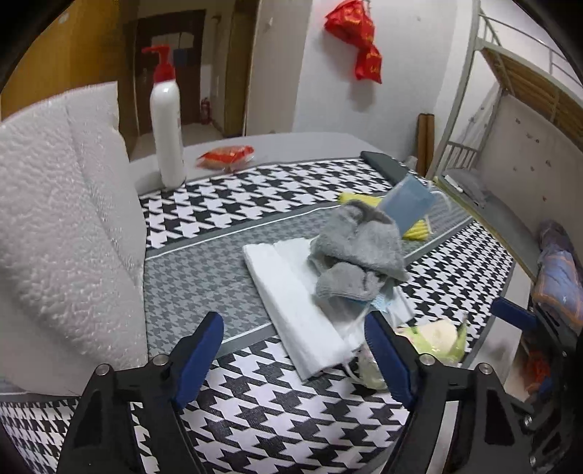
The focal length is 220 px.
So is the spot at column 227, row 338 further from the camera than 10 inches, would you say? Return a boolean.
False
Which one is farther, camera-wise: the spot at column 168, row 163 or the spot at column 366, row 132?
The spot at column 366, row 132.
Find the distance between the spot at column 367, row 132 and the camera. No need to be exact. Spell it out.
Fifty-nine inches.
